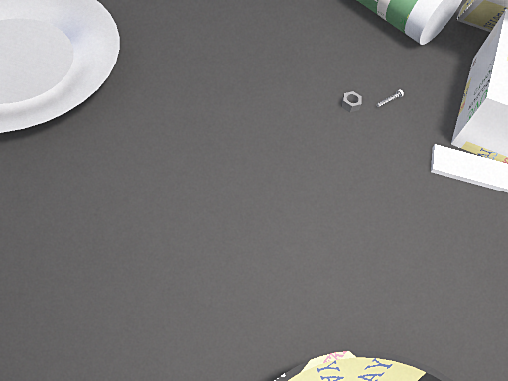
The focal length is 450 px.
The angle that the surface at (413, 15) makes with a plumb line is 7 deg.
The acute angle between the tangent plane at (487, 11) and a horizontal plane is 48 deg.
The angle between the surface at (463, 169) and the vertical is 90 deg.
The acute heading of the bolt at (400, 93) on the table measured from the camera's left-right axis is 35 deg.
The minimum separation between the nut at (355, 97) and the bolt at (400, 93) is 1.2 cm.
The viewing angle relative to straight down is 32 deg.
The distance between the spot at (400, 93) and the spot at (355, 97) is 3.6 cm.
